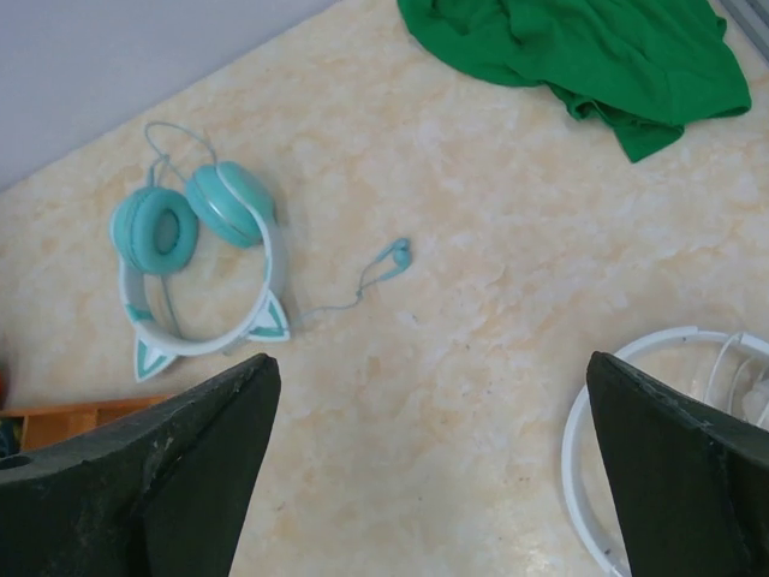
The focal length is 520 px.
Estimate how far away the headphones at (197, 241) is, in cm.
52.0
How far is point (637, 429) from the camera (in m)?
0.11
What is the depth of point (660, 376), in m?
0.41
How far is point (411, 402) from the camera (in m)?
0.45
